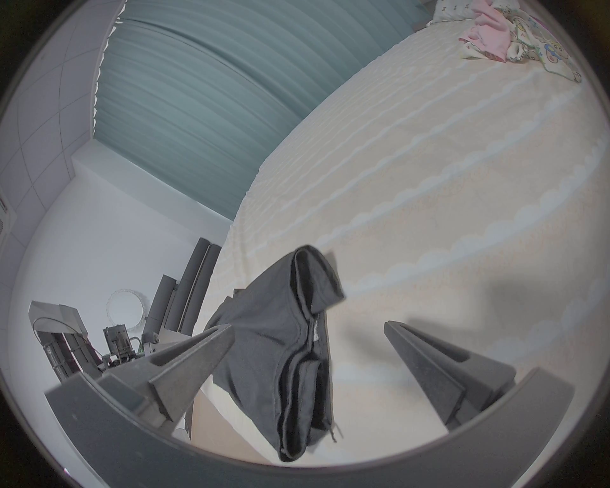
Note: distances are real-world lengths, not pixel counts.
The segment joining the spot at pixel x=436, y=334 and the spot at pixel x=417, y=117 has a length of 278 mm.
The camera sees the spot at pixel x=417, y=117 at a depth of 176 mm.
Taking depth into account, the spot at pixel x=390, y=125 and the spot at pixel x=366, y=366 are 327 mm apart.
The spot at pixel x=371, y=220 appears at a camera distance of 173 mm.
The camera depth at the spot at pixel x=366, y=366 is 106 mm.
Of the spot at pixel x=418, y=223 and the spot at pixel x=396, y=381, the one nearer the lens is the spot at pixel x=396, y=381.
